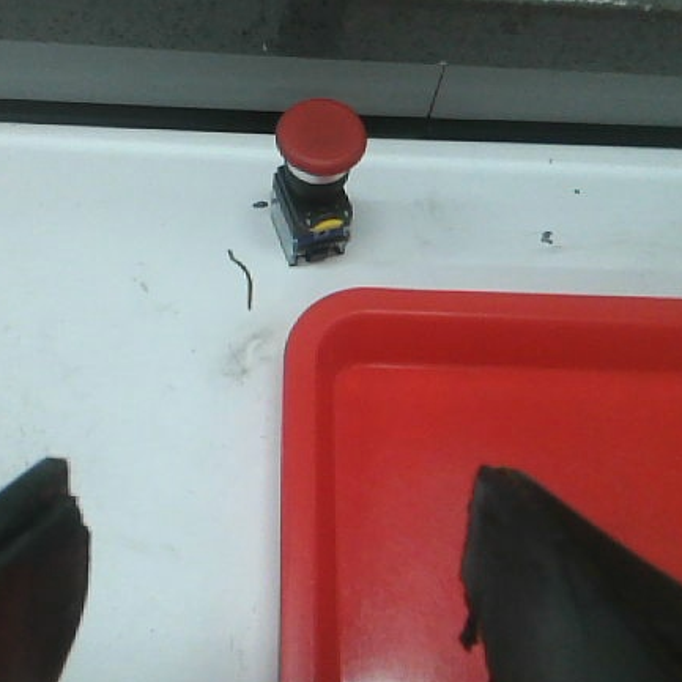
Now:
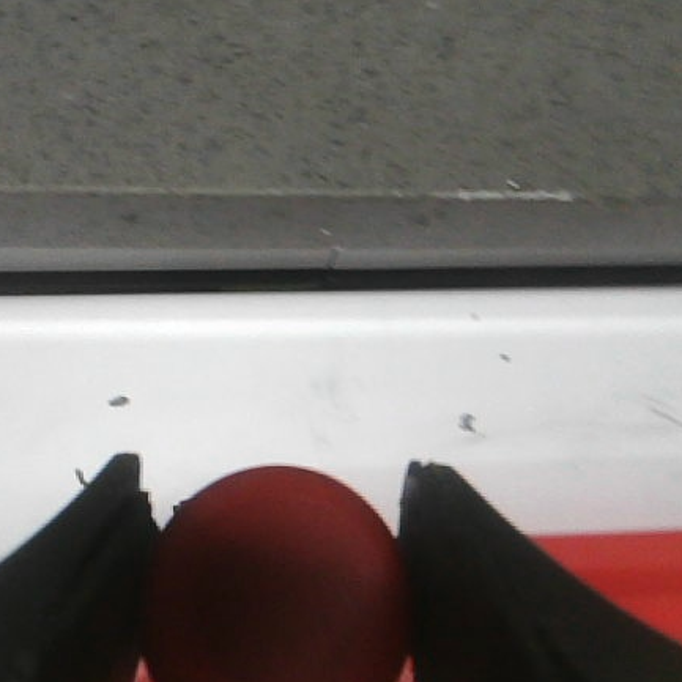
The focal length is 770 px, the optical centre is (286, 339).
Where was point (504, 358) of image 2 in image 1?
[577, 192]
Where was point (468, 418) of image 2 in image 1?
[548, 234]
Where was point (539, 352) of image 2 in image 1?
[606, 189]
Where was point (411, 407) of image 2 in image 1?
[497, 223]
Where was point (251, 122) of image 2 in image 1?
out of view
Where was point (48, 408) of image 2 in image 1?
[200, 206]
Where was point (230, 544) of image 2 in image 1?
out of view
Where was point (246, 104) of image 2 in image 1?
out of view
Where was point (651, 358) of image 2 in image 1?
out of view
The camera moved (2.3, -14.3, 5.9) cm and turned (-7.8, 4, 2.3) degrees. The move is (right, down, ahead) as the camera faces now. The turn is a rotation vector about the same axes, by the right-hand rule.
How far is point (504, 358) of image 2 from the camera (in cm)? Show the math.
Match in image 1: (577, 192)
Lens distortion: small
With the camera's turn undone = (577, 192) rotated by (7.8, -4, -2.3) degrees = (518, 74)
Parallax in y = 74 - 358 = -284 px
Pixels from centre = 74 - 339 = -265 px
Depth = (focal length × move down - pixels from centre × move ahead) / parallax = (770 × (-14.3) - (-265) × 5.9) / (-284) = (-11011 - (-1563.5)) / (-284) = -9447.5 / (-284) = 33.3 cm
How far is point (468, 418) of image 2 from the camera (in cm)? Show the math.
Match in image 1: (548, 234)
Lens distortion: small
With the camera's turn undone = (548, 234) rotated by (7.8, -4, -2.3) degrees = (489, 118)
Parallax in y = 118 - 418 = -300 px
Pixels from centre = 118 - 339 = -221 px
Depth = (focal length × move down - pixels from centre × move ahead) / parallax = (770 × (-14.3) - (-221) × 5.9) / (-300) = (-11011 - (-1303.9)) / (-300) = -9707.1 / (-300) = 32.4 cm
